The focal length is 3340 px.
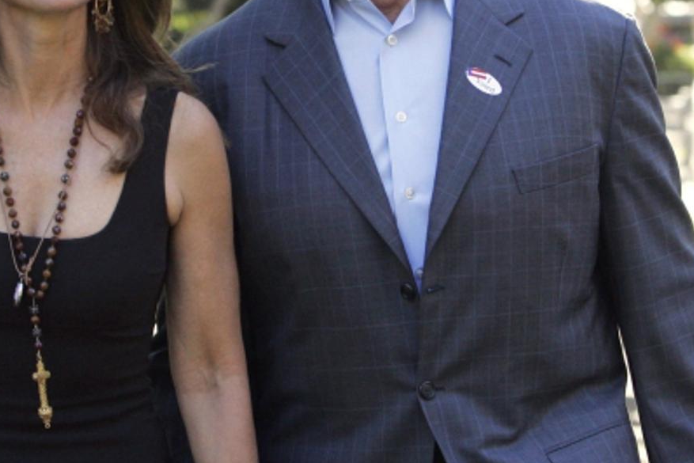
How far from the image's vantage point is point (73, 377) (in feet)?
20.7

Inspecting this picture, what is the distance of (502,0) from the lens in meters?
6.82

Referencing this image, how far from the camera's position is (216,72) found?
23.2 ft

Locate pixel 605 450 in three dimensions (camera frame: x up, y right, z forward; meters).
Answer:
(-0.43, 0.51, 6.61)

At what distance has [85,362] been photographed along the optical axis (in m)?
6.32

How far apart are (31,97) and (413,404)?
1027 mm

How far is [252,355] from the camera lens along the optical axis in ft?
23.4

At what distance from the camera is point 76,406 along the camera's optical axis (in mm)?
6316

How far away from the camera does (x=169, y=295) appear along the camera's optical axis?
682 cm

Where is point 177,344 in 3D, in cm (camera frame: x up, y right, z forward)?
(-23, -35, 688)

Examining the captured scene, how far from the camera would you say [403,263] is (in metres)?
6.43

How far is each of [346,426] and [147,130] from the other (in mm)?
708

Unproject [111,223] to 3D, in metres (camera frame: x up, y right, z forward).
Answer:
(0.02, -0.46, 6.45)

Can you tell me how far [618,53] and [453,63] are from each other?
1.09 feet

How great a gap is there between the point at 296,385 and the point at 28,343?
26.1 inches

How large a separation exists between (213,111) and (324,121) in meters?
0.45

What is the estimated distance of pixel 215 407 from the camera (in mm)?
6804

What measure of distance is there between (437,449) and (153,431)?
554 millimetres
